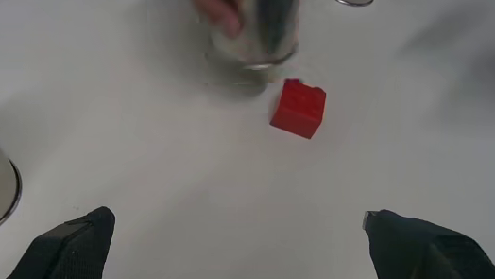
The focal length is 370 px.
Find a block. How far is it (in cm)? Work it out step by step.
Pixel: (298, 113)
Edge pixels: (292, 133), (309, 86)
Size in pixels = sqrt((309 - 292)^2 + (133 - 86)^2) = 50 px
Physical size ≈ 3.5 cm
Depth = focal length * physical size / size in pixels = 370 * 3.5 / 50 = 25.9 cm
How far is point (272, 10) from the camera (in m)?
0.213
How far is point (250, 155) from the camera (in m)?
0.252
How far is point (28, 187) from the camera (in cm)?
21.7
